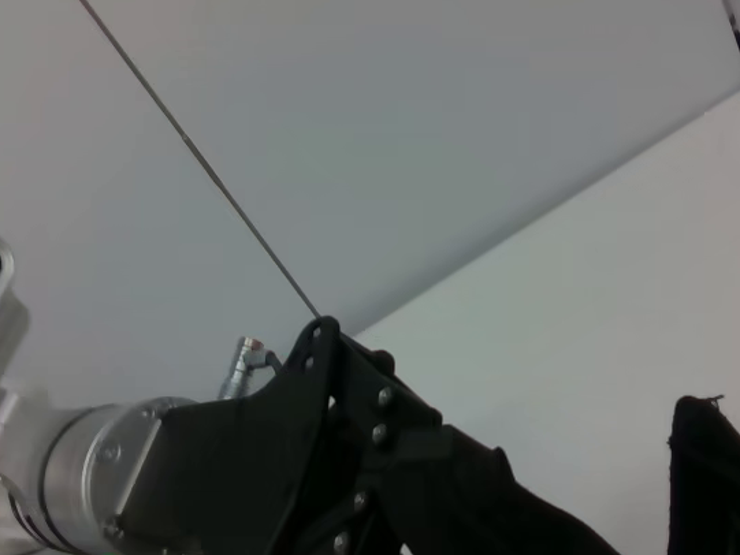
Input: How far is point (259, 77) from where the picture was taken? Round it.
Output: About 61 cm from the camera.
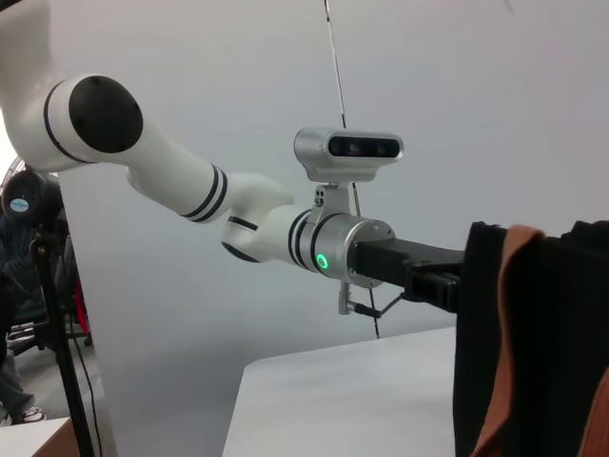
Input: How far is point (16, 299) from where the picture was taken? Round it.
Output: About 210 cm from the camera.
